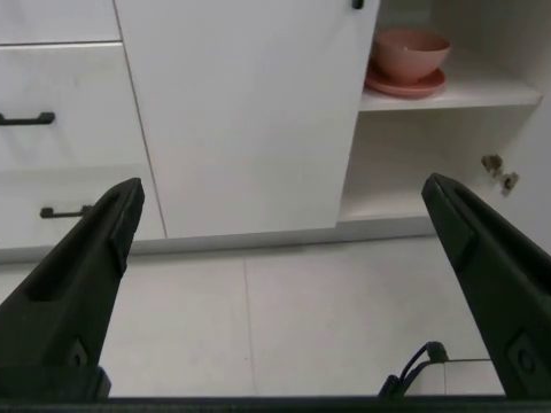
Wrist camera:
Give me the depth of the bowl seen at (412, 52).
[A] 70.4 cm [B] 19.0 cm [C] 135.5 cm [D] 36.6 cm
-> A
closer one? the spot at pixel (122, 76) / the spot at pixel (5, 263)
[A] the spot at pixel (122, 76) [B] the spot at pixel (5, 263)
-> A
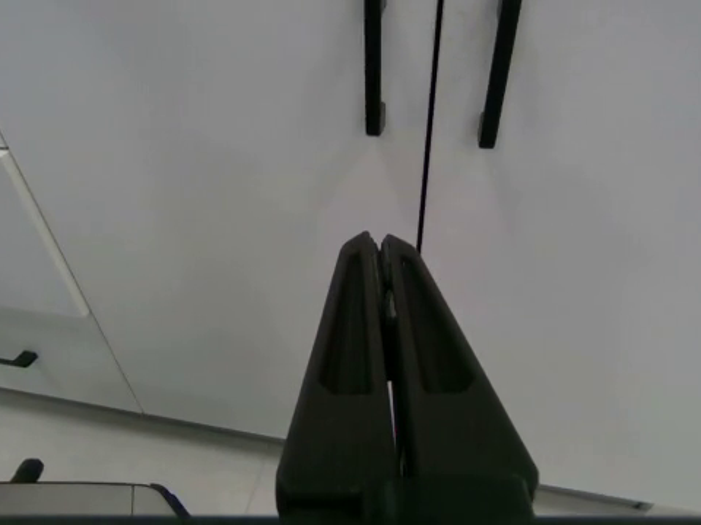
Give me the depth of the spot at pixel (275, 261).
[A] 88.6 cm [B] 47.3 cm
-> B
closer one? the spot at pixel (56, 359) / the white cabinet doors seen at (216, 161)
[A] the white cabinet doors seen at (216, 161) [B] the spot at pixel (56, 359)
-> A
